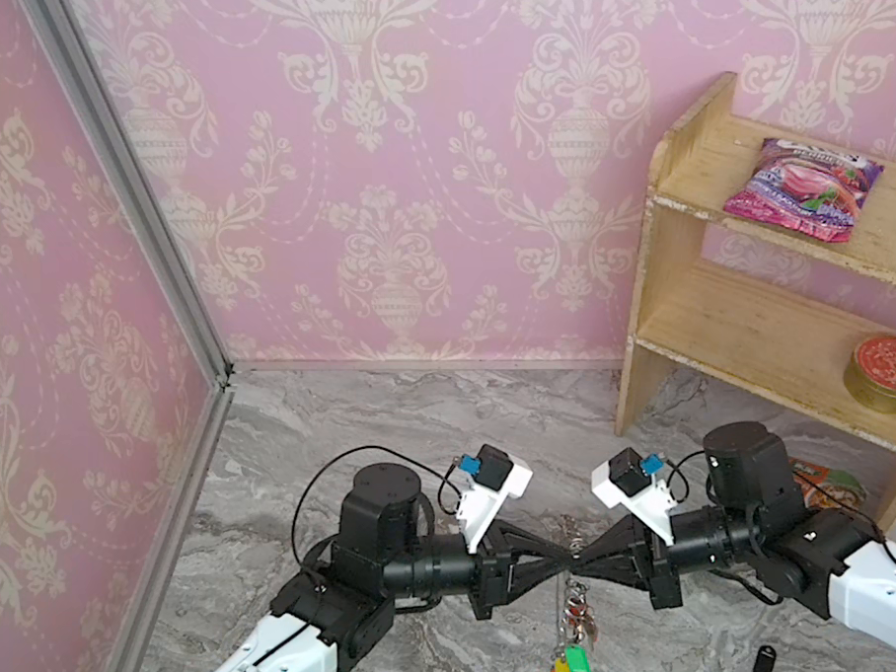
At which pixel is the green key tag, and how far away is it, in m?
(578, 666), 0.729 m
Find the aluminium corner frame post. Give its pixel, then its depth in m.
(83, 59), 0.866 m
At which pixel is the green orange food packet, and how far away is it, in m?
(828, 487), 1.054 m
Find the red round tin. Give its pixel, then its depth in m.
(884, 374), 0.876 m
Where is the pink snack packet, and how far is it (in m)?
(817, 192), 0.759 m
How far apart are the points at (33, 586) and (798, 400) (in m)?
0.915
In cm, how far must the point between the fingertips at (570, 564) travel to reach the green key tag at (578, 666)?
10.2
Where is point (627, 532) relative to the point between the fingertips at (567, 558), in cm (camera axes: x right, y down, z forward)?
5.4, -3.0, -3.4
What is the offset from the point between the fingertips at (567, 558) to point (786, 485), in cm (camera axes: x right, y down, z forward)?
18.4, -7.7, -9.0
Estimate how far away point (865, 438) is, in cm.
87.3
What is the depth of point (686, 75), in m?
0.892
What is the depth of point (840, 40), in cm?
86.9
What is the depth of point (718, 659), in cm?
90.9
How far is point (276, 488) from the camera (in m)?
1.078
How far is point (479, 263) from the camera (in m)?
1.116
